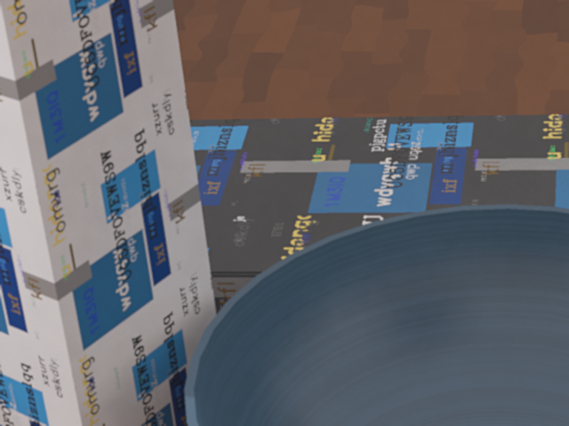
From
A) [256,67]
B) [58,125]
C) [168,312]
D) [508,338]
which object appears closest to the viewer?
[58,125]

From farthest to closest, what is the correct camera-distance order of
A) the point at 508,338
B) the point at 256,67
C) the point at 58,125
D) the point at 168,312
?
the point at 256,67 > the point at 508,338 > the point at 168,312 > the point at 58,125

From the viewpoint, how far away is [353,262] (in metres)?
0.66

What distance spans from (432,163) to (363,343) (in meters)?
0.13

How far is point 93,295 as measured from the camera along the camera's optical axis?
583 mm

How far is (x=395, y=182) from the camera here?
29.91 inches

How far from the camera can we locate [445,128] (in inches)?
31.29

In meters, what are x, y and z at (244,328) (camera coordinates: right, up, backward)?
(-0.014, -0.040, -0.629)

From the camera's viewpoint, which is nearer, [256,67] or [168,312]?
[168,312]

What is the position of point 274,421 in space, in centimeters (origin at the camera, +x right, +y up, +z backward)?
(-0.4, -7.2, -62.9)

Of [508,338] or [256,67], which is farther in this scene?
[256,67]

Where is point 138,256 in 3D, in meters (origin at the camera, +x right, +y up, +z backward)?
(-0.048, -0.014, -0.595)

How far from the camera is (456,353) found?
66.5 cm

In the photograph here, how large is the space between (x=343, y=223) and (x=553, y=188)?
0.09 metres

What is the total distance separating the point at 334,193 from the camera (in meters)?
0.76

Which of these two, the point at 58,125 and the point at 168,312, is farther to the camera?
the point at 168,312

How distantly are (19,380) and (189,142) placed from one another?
3.83 inches

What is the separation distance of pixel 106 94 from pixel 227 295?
0.17 m

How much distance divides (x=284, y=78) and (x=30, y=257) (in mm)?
356

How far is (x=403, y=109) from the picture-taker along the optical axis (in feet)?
2.84

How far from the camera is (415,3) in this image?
965 mm

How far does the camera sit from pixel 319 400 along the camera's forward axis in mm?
645

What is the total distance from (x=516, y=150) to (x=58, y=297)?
0.27 metres
